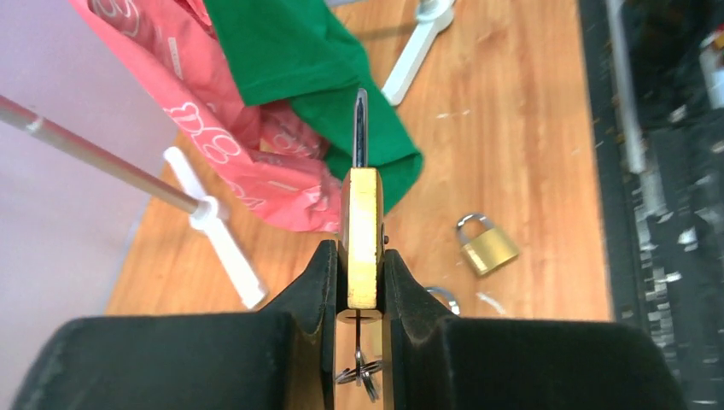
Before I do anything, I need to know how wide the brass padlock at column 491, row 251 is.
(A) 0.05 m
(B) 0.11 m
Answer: (A)
